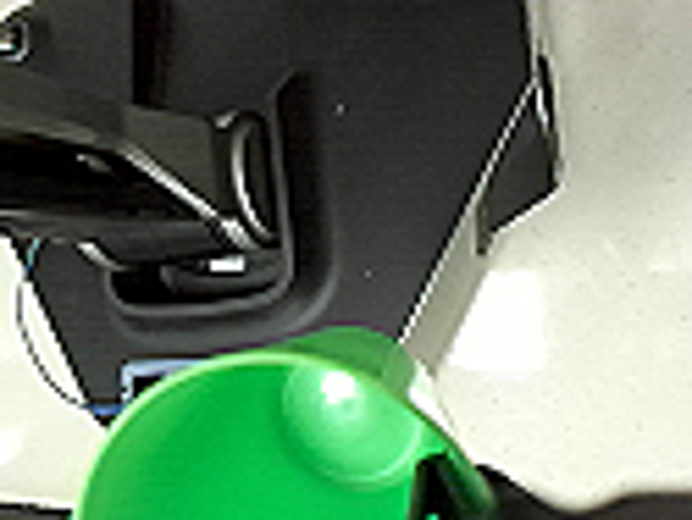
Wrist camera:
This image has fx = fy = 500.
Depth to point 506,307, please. 70.7 cm
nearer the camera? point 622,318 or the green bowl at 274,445 The green bowl at 274,445
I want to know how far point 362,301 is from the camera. 42.6 cm
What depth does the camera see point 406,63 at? 44.3 cm
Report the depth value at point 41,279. 59.0 cm
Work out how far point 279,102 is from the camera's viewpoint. 44.5 cm
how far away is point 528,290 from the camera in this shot 69.6 cm
